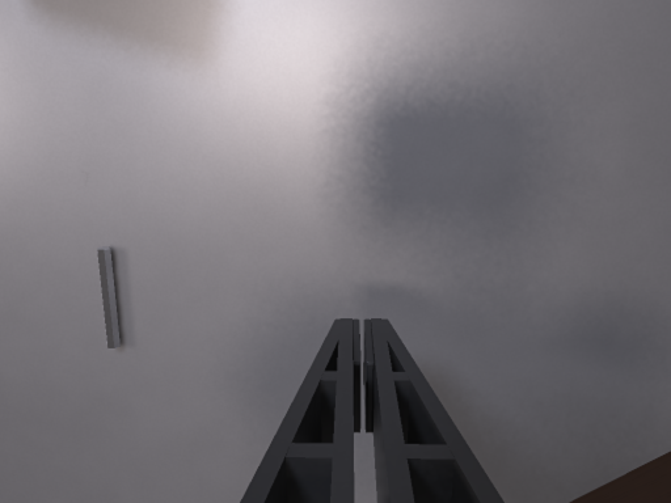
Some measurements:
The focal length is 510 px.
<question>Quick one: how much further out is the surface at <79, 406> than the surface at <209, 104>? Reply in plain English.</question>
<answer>The surface at <79, 406> is farther from the camera than the surface at <209, 104> by 3.1 centimeters.</answer>
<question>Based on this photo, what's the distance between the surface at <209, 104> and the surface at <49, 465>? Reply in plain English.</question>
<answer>The surface at <49, 465> lies at a distance from the surface at <209, 104> of about 14.3 centimeters.</answer>
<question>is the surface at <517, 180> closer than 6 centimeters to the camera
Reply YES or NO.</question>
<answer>NO</answer>
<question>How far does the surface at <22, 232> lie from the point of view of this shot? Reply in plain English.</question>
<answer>In camera coordinates, the surface at <22, 232> has a depth of 16.0 centimeters.</answer>
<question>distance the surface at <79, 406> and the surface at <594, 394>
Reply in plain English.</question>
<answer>The 3D distance between the surface at <79, 406> and the surface at <594, 394> comes to 17.4 centimeters.</answer>
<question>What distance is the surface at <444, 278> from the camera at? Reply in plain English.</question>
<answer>In this image, the depth of the surface at <444, 278> is roughly 15.8 centimeters.</answer>
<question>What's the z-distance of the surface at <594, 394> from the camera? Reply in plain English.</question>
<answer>From the lens, the surface at <594, 394> is about 16.7 centimeters away.</answer>
